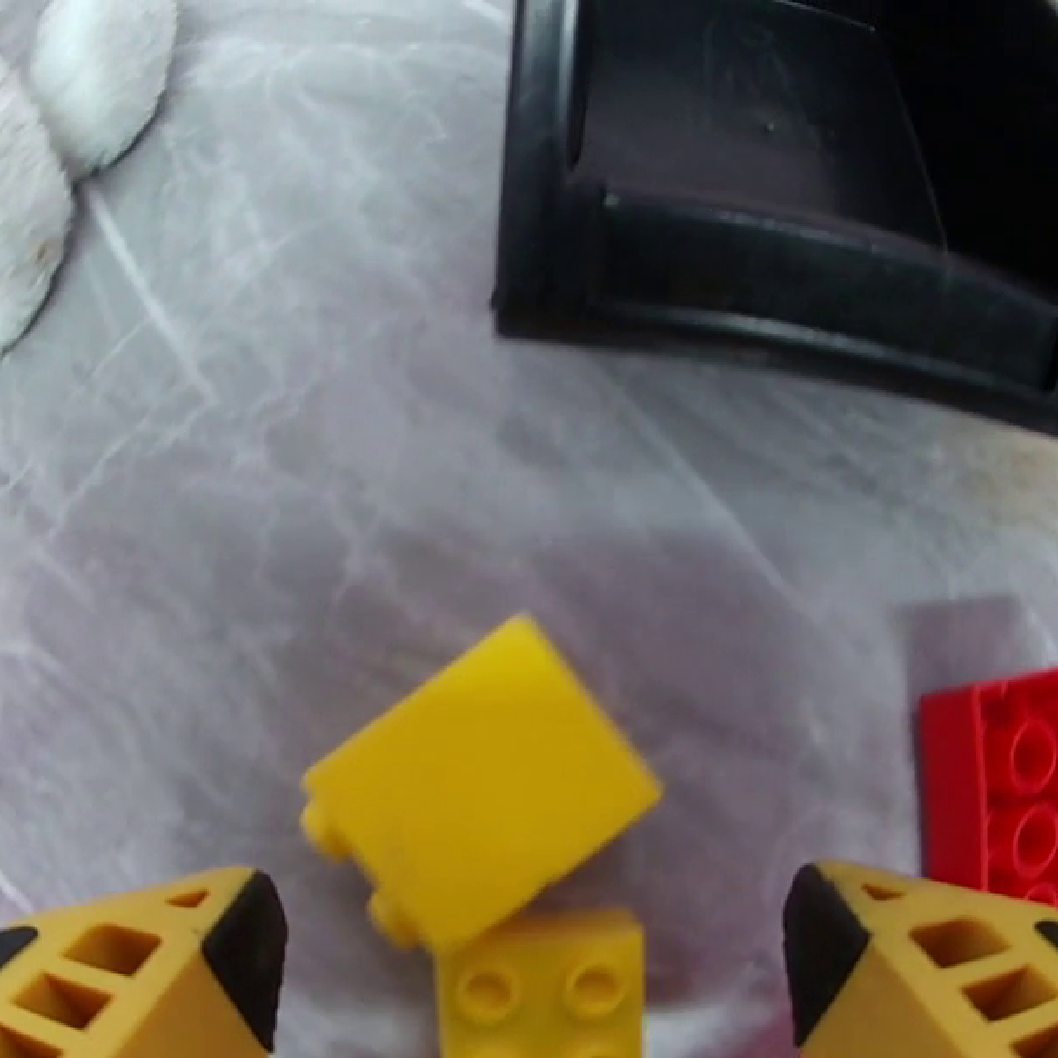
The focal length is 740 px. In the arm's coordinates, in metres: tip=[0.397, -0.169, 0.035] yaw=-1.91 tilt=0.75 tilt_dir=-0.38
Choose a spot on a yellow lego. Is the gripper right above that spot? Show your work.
Yellow lego: at (550, 985)
Where the gripper would land: (555, 904)
Gap right in the image ≈ -0.001 m
Gap up in the image ≈ -0.016 m
Image right, in the arm's axes = (cos(yaw), sin(yaw)) = (cos(-1.91), sin(-1.91)) = (-0.333, -0.943)
Image up, in the arm's axes = (-sin(yaw), cos(yaw)) = (0.943, -0.333)
Move = gap right × image right + gap up × image up = -0.001 × (-0.333, -0.943) + (-0.016) × (0.943, -0.333) = (-0.015, 0.006) m
Target = tip + move = (0.397, -0.169) + (-0.015, 0.006) = (0.382, -0.163) m
Distance to move = √((-0.015)² + 0.006²) = 0.016 m
Lined up (within 0.02 m)? 0.016 < 0.02, so yes
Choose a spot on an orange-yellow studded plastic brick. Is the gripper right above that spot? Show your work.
Orange-yellow studded plastic brick: at (493, 780)
Where the gripper would land: (555, 904)
Gap right in the image ≈ -0.009 m
Gap up in the image ≈ 0.018 m
Image right, in the arm's axes = (cos(yaw), sin(yaw)) = (cos(-1.91), sin(-1.91)) = (-0.333, -0.943)
Image up, in the arm's axes = (-sin(yaw), cos(yaw)) = (0.943, -0.333)
Move = gap right × image right + gap up × image up = -0.009 × (-0.333, -0.943) + 0.018 × (0.943, -0.333) = (0.020, 0.002) m
Target = tip + move = (0.397, -0.169) + (0.020, 0.002) = (0.417, -0.167) m
Distance to move = √(0.020² + 0.002²) = 0.02010 m
Lined up (within 0.02 m)? 0.02010 ≥ 0.02, so no
